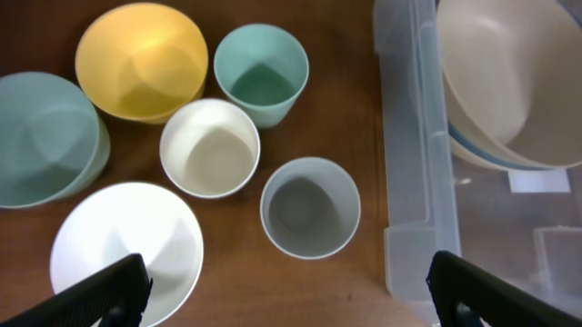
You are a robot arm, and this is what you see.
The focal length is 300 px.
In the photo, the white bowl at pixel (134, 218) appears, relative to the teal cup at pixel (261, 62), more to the left.
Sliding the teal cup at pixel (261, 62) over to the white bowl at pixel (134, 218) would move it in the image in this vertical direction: down.
